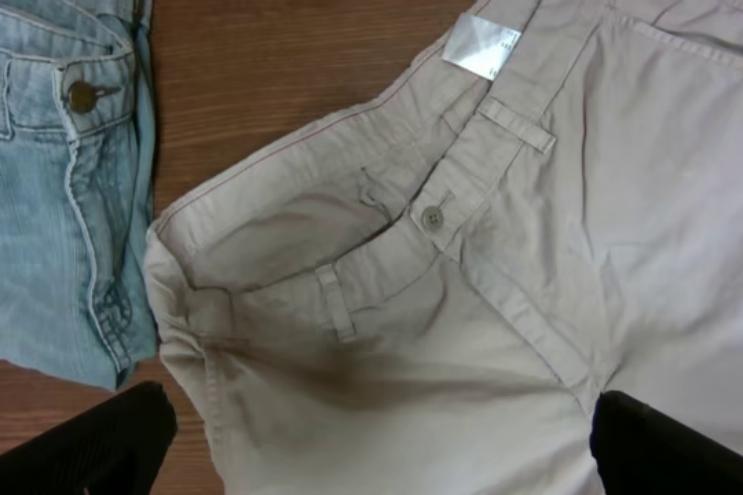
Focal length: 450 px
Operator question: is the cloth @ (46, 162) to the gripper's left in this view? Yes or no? Yes
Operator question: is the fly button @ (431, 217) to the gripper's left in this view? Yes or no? No
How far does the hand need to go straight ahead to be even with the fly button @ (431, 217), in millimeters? Approx. 226 mm
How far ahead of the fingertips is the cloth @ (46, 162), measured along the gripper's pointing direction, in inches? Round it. Approx. 7 in
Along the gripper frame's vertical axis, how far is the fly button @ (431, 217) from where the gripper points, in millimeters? 49 mm down
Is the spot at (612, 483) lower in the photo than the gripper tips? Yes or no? Yes
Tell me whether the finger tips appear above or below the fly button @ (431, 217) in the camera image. Below
